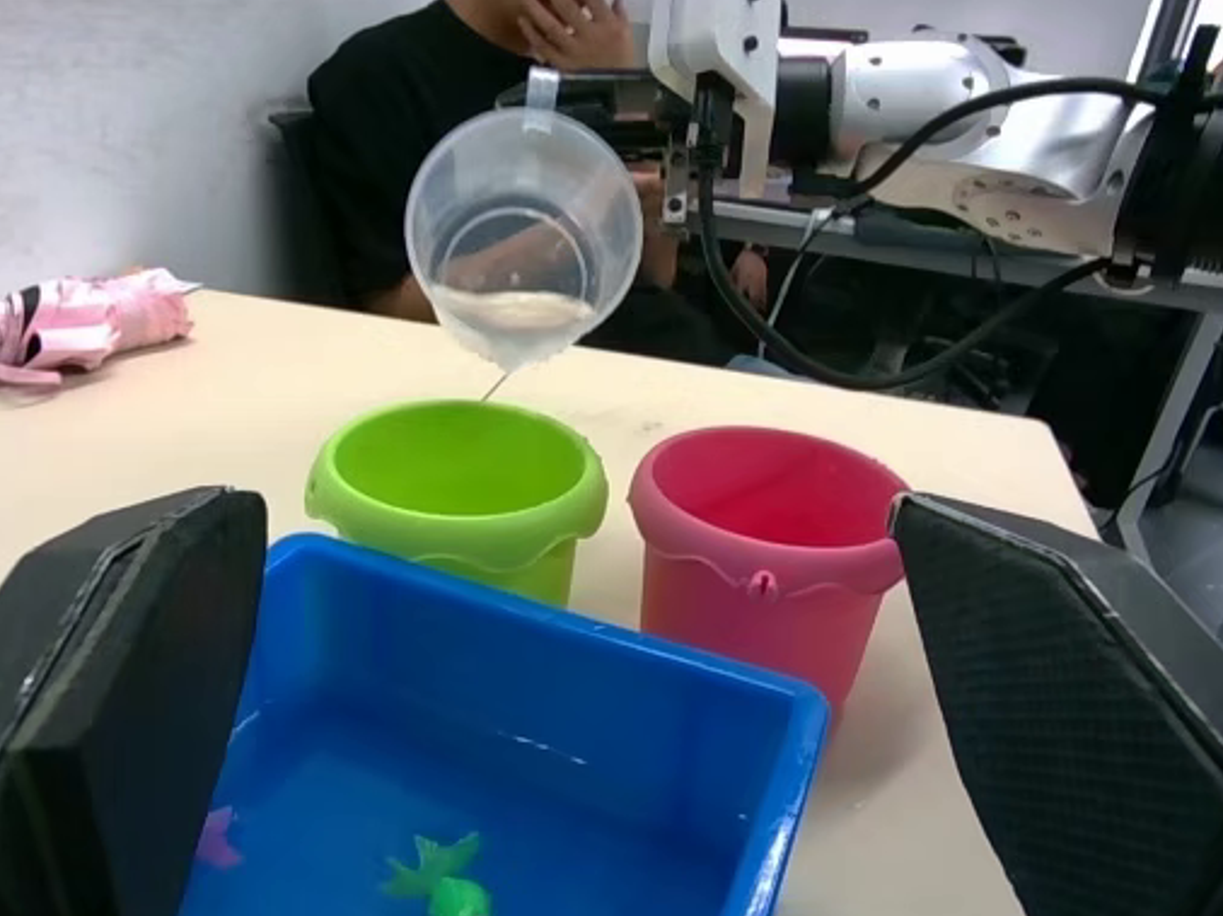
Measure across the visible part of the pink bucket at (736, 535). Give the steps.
Actual size ≈ 9.9 cm
Edge pixels: (631, 491), (881, 596)
Apparent size = √((881 − 631)² + (596 − 491)²) = 271 px
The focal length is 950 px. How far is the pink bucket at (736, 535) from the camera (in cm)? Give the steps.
Depth = focal length × actual size / apparent size = 950 × 9.9 / 271 = 34.7 cm
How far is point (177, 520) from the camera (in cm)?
8.0
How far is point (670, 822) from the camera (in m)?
0.311
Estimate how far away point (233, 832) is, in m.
0.312
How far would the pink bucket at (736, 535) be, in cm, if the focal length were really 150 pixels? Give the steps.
Depth = focal length × actual size / apparent size = 150 × 9.9 / 271 = 5.5 cm
